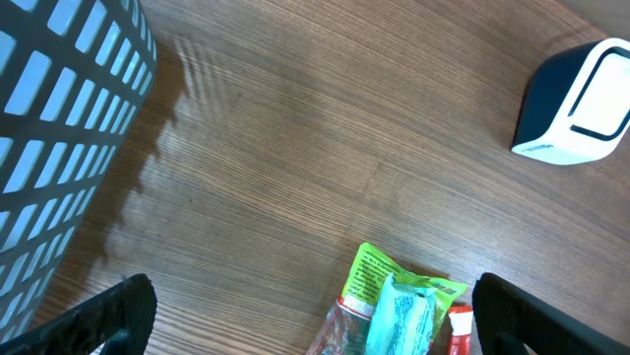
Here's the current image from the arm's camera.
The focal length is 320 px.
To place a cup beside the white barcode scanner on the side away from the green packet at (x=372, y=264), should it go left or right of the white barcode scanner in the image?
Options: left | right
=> right
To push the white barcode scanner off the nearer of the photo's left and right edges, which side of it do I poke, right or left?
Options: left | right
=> left
